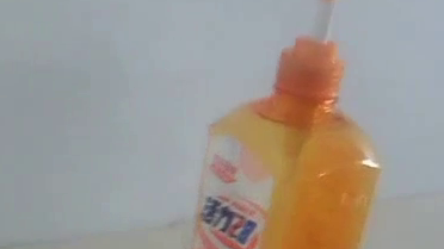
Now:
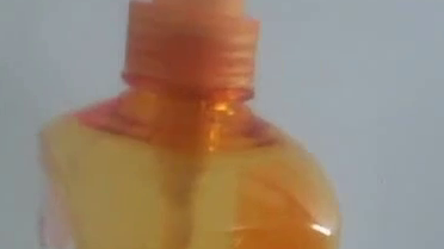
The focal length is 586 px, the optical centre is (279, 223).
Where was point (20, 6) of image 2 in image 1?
[93, 12]
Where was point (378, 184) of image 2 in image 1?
hidden
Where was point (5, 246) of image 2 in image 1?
[74, 194]
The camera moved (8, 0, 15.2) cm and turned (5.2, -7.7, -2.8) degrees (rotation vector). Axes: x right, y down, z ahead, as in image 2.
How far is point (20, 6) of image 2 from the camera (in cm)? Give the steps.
Same point in image 1: (93, 12)
Lens distortion: small
With the camera's turn undone = (93, 12) rotated by (-5.2, 7.7, 2.8) degrees = (189, 69)
Parallax in x = 189 − 20 = 169 px
Pixels from centre = 189 − 279 = -90 px
Depth = (focal length × move right − pixels from centre × move ahead) / parallax = (586 × 8 − (-90) × 15.2) / 169 = (4688 − (-1368)) / 169 = 6056 / 169 = 35.8 cm
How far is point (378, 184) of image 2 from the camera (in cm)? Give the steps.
Same point in image 1: hidden, so can't triangulate
Depth ≈ 50.7 cm
